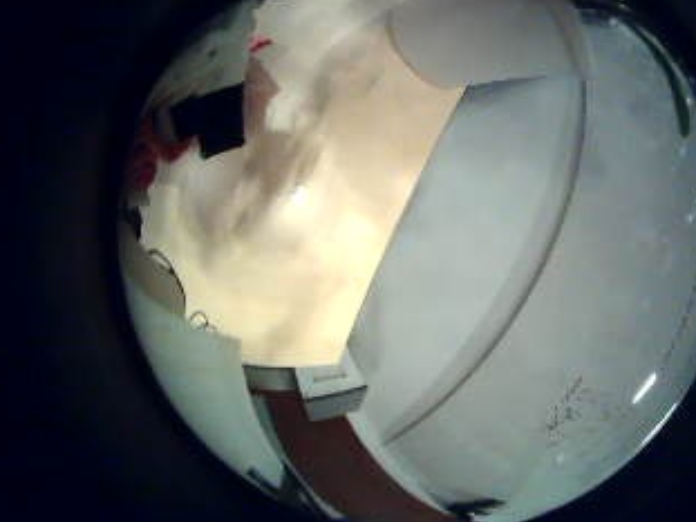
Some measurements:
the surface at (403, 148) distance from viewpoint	7.2 inches
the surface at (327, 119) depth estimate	6.0 inches
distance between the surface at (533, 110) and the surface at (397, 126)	28.6 inches
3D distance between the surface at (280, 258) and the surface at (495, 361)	27.1 inches
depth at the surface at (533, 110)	7.4 inches
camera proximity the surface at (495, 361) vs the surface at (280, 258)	the surface at (280, 258)
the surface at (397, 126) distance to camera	6.5 inches
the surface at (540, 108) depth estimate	6.3 inches
